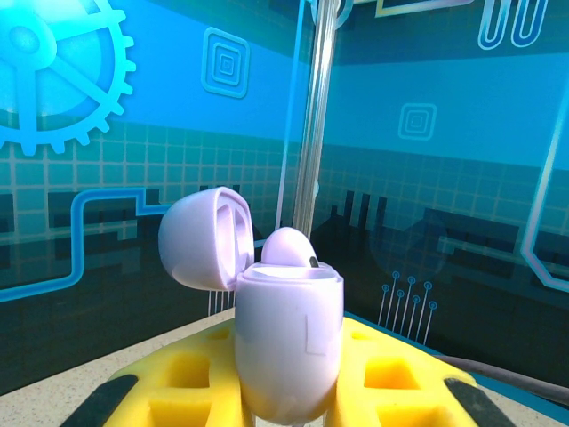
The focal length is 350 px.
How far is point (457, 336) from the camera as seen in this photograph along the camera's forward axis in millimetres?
713

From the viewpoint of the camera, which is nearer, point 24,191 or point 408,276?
point 24,191

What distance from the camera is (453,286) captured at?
71.0 centimetres

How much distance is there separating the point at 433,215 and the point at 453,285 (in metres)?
0.148

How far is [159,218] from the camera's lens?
2.076 feet

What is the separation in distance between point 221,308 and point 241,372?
2.537 feet

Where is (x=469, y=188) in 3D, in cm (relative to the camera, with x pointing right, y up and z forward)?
(36.5, 4.9, 67.7)

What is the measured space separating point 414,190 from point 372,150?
5.30 inches

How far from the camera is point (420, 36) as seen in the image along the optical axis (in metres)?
0.710

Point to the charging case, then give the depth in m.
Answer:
(289, 347), 0.056 m

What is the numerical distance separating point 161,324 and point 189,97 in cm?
43.9

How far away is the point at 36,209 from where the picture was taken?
0.484 meters

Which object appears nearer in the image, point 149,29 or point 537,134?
point 149,29

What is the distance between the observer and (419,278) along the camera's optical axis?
2.484 feet

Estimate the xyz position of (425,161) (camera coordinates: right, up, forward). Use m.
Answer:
(0.297, 0.109, 0.728)

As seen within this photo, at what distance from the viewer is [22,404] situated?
0.481 metres

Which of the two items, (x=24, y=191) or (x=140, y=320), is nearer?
(x=24, y=191)

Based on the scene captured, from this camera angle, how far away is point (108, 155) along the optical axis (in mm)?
544
